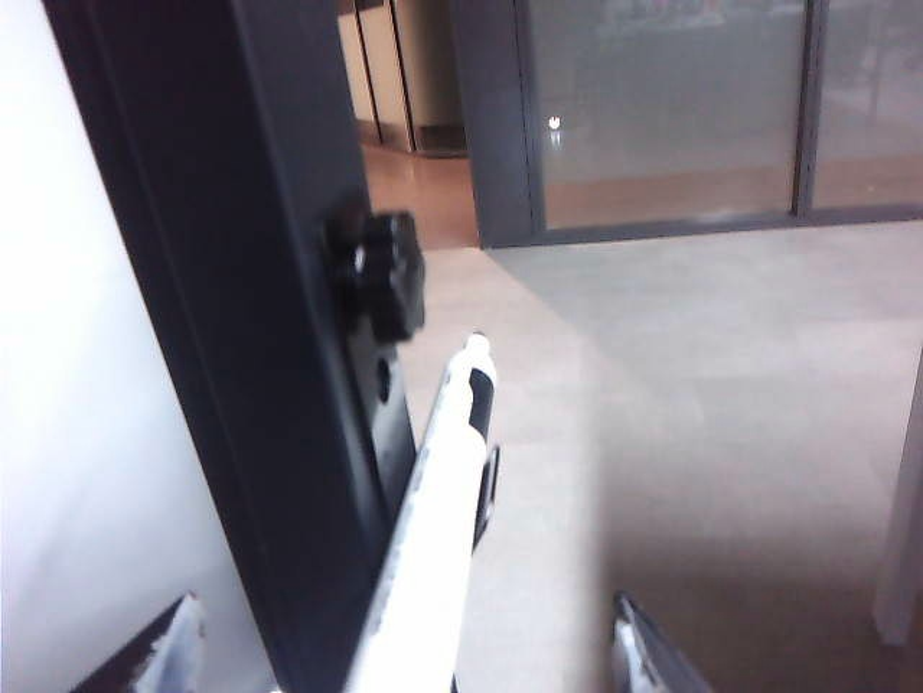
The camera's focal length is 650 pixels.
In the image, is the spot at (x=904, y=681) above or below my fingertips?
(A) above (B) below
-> (B)
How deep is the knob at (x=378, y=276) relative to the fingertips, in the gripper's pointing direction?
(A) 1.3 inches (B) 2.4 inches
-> (A)
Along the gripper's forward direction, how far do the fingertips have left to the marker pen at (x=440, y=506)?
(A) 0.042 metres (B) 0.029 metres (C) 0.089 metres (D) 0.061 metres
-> (B)
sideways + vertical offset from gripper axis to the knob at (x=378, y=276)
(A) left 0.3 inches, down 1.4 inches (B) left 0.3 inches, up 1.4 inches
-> (B)
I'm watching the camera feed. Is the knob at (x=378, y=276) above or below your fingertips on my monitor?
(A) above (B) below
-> (A)
